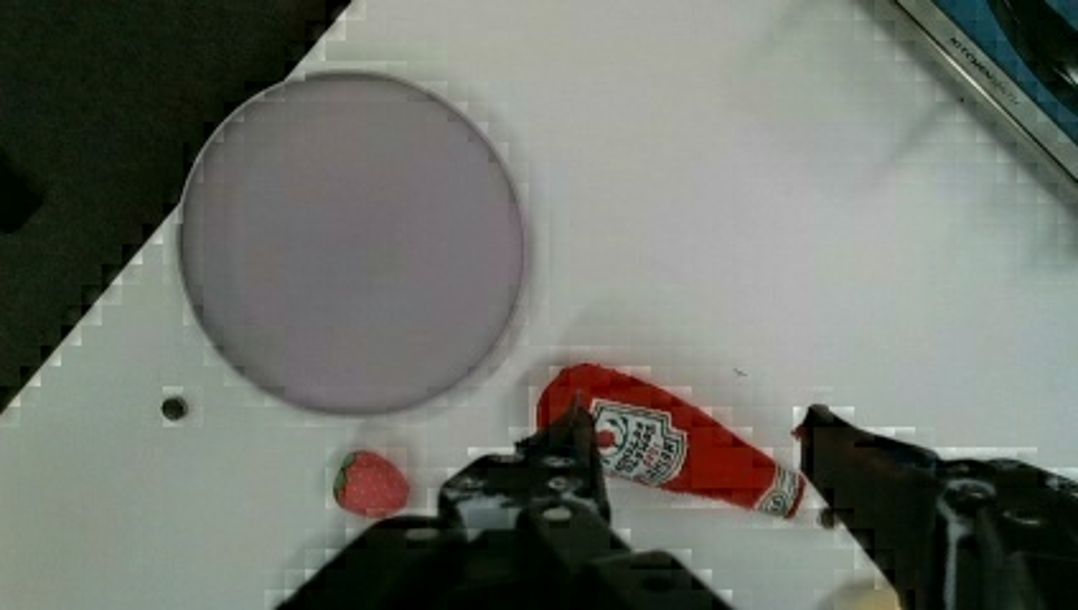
Input: Distance of the ketchup from the lens? Answer in a sentence.
Output: The ketchup appears at a camera distance of 21.3 in.
Input: teleop here, will the grey plate fit between the pads at 20 in open?
Output: yes
Input: distance camera the grey plate
Answer in a sentence.
Output: From the lens, the grey plate is about 21.7 in away.
